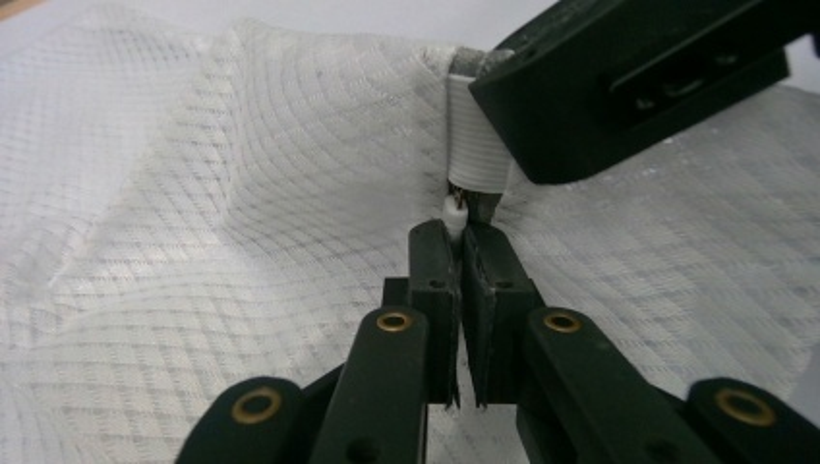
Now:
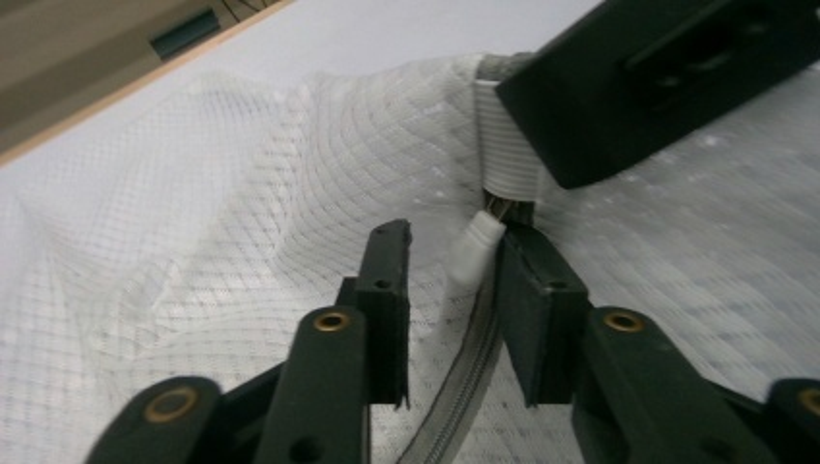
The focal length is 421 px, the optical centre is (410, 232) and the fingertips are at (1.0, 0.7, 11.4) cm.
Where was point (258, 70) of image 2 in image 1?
[169, 7]
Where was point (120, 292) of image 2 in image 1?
[5, 267]
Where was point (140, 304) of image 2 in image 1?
[33, 280]
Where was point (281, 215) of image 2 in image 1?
[211, 180]
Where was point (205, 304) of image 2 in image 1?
[120, 279]
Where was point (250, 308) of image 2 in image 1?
[176, 283]
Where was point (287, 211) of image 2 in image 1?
[219, 176]
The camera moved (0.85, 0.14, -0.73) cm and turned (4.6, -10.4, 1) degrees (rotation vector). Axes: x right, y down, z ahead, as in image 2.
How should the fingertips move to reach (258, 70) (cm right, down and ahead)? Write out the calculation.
Same point in image 1: (169, 7)
Lens distortion: small
Corrected for the turn = (169, 7) rotated by (-4.6, 10.4, -1) degrees = (265, 67)
Shift in x = 265 - 258 = 7 px, too small to triangulate
Depth ≈ 30.4 cm
Right of the camera ≈ -11.1 cm
Down from the camera ≈ -11.8 cm
Offset = (right, down, depth) - fingertips = (-11.1, -11.8, 30.4) - (1.0, 0.7, 11.4) = (-12.1, -12.5, 19.0) cm
Would the fingertips close on that exact spot? no
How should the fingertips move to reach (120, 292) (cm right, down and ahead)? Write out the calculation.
Same point in image 1: (5, 267)
Lens distortion: small
Corrected for the turn = (5, 267) rotated by (-4.6, 10.4, -1) degrees = (129, 300)
Shift in x = 129 - 120 = 9 px, too small to triangulate
Depth ≈ 17.6 cm
Right of the camera = (x - centre x) × depth / focal length = (120 - 410) × 17.6 / 421 = -12.1 cm
Down from the camera = (y - centre y) × depth / focal length = (292 - 232) × 17.6 / 421 = 2.5 cm
Offset = (right, down, depth) - fingertips = (-12.1, 2.5, 17.6) - (1.0, 0.7, 11.4) = (-13.1, 1.8, 6.2) cm
Would the fingertips close on that exact spot? no
